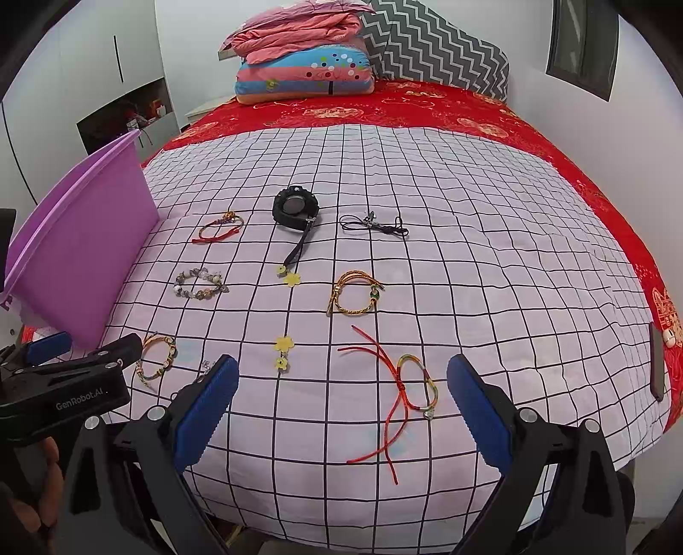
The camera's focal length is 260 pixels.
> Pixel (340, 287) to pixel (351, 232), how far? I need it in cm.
Best guess: 10.1 cm.
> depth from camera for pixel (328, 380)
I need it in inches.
Approximately 9.3 in.
